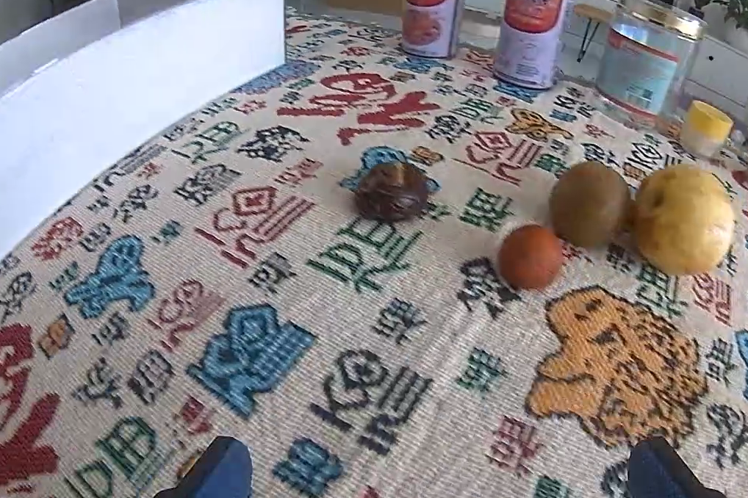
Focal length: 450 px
Panning a tight window horizontally from the kiwi located at (x=588, y=203) toward the dark brown wrinkled fruit located at (x=390, y=195): is that a pan to the right or left?
A: left B: right
Answer: A
If a sheet were pulled sideways across the picture so it covered the dark brown wrinkled fruit located at (x=390, y=195) before the small red-brown fruit located at (x=531, y=258), which side would it come from, left or right?
A: right B: left
Answer: B
Trimming the picture from its left side, which would disappear sooner: the yellow pear-like fruit located at (x=684, y=221) or the small red-brown fruit located at (x=531, y=258)?
A: the yellow pear-like fruit B: the small red-brown fruit
Answer: B
